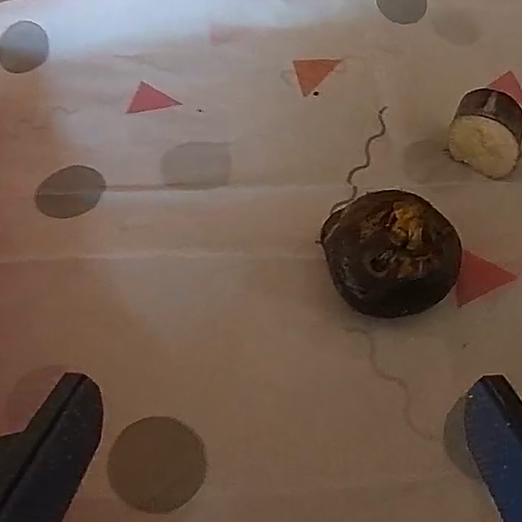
Is the dark round fruit at (x=394, y=253) too broad to fit between fingers with a 0.021 metres opening? Answer yes or no.
Answer:
yes
Would the dark round fruit at (x=394, y=253) have to shift to the right or to the left to be centred horizontally in the shot?
Answer:
left
